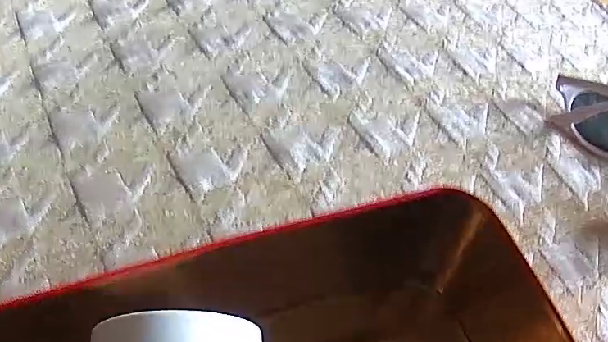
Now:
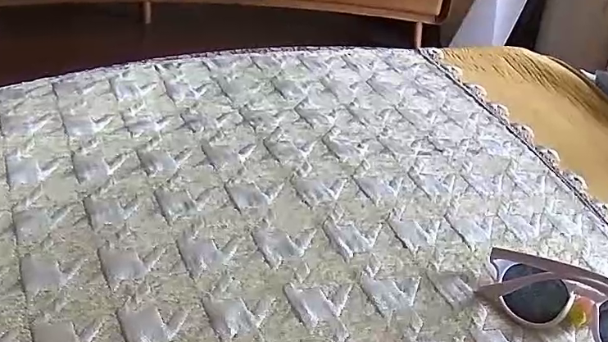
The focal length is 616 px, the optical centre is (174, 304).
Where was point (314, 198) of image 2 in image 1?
[362, 27]
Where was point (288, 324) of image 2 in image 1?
[359, 155]
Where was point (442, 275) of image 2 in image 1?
[509, 102]
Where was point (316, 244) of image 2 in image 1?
[373, 73]
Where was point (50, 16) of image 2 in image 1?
out of view
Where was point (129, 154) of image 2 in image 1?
out of view
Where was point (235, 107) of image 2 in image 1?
out of view
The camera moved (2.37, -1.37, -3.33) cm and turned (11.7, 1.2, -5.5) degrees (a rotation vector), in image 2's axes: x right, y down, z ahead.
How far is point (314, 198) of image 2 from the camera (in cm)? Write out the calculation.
In image 1: (362, 27)
Lens distortion: too large to triangulate
Depth ≈ 36.7 cm
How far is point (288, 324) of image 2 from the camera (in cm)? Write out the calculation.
In image 1: (359, 155)
Lens distortion: too large to triangulate
Depth ≈ 30.1 cm
